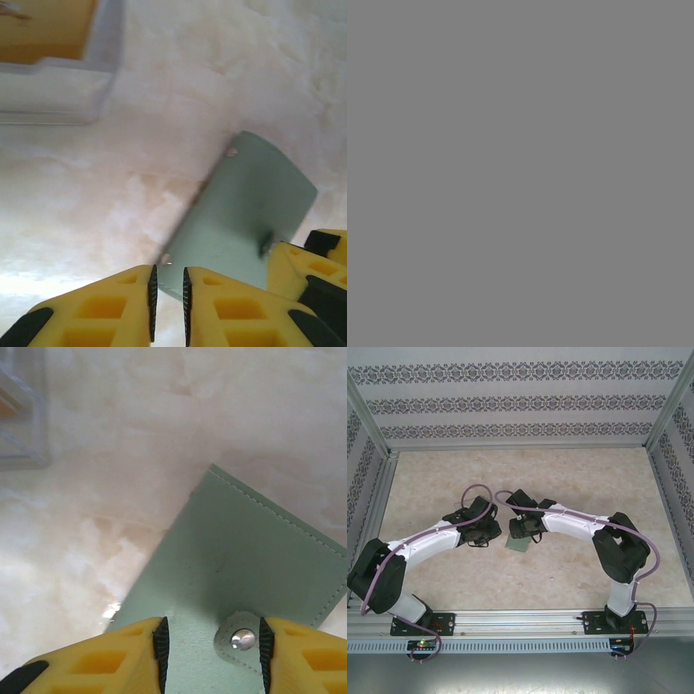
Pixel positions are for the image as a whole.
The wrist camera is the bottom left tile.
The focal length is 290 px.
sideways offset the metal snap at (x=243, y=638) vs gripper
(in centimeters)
Right by 1.2 cm.
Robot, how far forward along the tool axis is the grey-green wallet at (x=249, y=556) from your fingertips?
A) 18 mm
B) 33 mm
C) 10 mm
B
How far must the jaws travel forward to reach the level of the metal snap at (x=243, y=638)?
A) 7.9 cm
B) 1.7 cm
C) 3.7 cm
B
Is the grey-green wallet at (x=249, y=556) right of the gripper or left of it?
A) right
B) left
A
